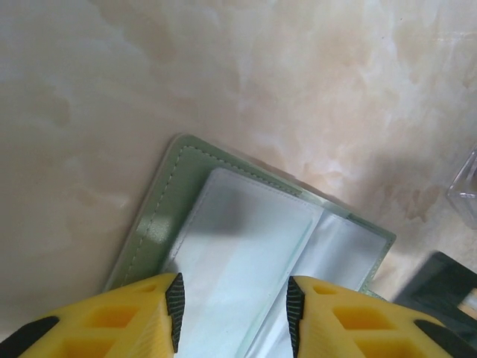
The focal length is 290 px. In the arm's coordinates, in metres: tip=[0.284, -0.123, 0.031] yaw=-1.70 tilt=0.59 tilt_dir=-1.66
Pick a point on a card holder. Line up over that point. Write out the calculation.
Card holder: pixel (246, 247)
Where the gripper would land: (211, 260)
Offset right in the picture ≈ 0.015 m
Offset up in the picture ≈ 0.001 m
Picture right, in the arm's axes = (cos(yaw), sin(yaw)) = (cos(-1.70), sin(-1.70)) = (-0.129, -0.992)
Picture up, in the arm's axes = (-sin(yaw), cos(yaw)) = (0.992, -0.129)
Move = offset right · picture right + offset up · picture up = 0.015 · (-0.129, -0.992) + 0.001 · (0.992, -0.129) = (-0.001, -0.015) m
New position = tip + move = (0.284, -0.123) + (-0.001, -0.015) = (0.283, -0.138) m
Length of the move = √((-0.001)² + (-0.015)²) = 0.015 m
Lined up before moving (within 0.02 m)? 0.015 < 0.02, so yes
